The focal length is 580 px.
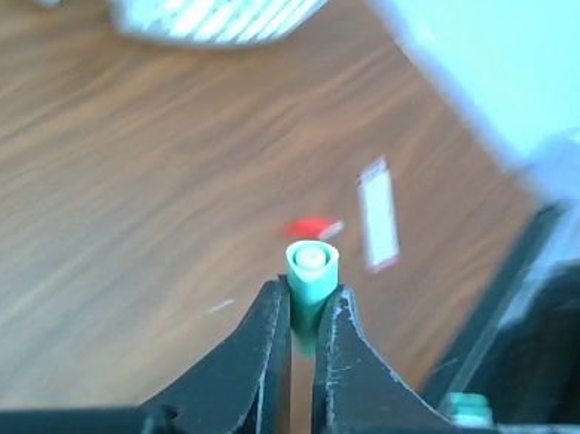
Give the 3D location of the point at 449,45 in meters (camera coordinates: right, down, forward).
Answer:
(0.209, -0.224, 0.736)

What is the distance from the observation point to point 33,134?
0.406 meters

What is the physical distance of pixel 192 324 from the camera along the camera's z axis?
0.407 meters

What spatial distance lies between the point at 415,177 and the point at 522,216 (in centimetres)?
16.7

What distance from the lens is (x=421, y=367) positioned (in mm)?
492

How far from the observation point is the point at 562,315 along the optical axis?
8.07 inches

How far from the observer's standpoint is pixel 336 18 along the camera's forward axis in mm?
636

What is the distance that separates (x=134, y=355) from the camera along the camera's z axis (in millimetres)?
379

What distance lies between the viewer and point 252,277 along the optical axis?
446 mm

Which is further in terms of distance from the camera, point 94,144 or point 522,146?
point 522,146

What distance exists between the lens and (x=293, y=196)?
1.639 ft

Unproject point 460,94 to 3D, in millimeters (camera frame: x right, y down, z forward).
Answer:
(212, -153, 704)

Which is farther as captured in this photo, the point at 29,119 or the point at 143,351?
the point at 29,119

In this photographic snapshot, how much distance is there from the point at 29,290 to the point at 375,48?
450 millimetres

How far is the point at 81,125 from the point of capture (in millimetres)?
426

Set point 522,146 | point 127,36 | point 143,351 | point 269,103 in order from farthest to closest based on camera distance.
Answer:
point 522,146, point 269,103, point 127,36, point 143,351

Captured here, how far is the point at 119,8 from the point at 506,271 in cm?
45.3

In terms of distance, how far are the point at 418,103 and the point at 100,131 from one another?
36.5 cm

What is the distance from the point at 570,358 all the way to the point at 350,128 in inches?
15.45

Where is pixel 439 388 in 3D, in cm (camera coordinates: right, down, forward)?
(12.9, 14.8, 49.3)

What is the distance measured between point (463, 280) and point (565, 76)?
30.1 centimetres

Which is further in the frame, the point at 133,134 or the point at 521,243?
the point at 521,243

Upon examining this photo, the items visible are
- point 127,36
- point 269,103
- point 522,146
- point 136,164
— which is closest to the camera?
point 136,164
